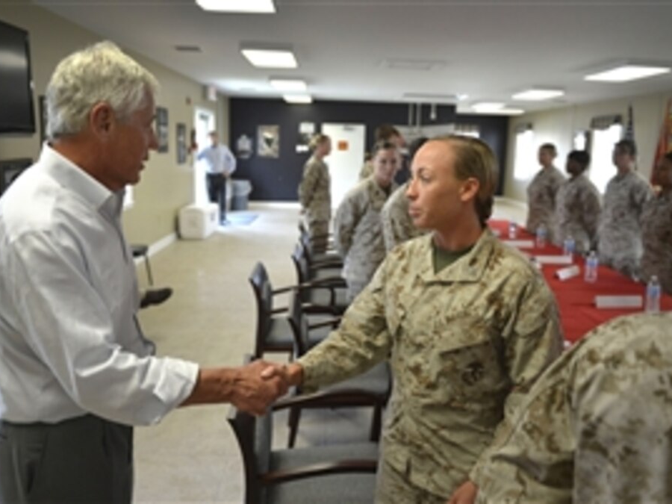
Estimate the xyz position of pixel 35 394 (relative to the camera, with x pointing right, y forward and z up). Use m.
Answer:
(-0.65, 1.25, -0.31)

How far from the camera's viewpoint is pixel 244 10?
4.09 meters

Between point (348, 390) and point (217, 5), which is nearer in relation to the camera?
point (348, 390)

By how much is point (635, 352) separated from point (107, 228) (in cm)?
111

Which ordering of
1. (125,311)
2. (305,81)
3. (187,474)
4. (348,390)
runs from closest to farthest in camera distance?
1. (125,311)
2. (348,390)
3. (187,474)
4. (305,81)

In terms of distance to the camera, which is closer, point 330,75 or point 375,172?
point 375,172

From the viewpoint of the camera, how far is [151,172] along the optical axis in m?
7.89

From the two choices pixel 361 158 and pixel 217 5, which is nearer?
pixel 217 5

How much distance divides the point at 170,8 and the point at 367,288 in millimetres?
3967

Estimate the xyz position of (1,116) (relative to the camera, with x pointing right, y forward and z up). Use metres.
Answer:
(-2.21, 3.82, 0.89)

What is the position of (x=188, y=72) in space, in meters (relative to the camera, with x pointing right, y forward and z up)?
(-2.31, 9.01, 2.82)

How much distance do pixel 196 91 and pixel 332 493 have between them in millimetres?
9820

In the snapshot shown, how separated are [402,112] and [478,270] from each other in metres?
13.4

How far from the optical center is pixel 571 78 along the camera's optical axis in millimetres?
8129

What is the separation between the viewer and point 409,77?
8.61 m

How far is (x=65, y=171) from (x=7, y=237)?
0.64 feet

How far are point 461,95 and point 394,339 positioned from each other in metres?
10.6

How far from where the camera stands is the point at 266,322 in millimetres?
3111

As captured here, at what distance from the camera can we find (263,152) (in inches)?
561

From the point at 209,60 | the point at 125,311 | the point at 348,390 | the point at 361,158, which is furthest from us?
the point at 361,158

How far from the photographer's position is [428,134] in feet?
38.0

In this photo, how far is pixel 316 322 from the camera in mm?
3384

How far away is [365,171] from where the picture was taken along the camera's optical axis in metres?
4.87
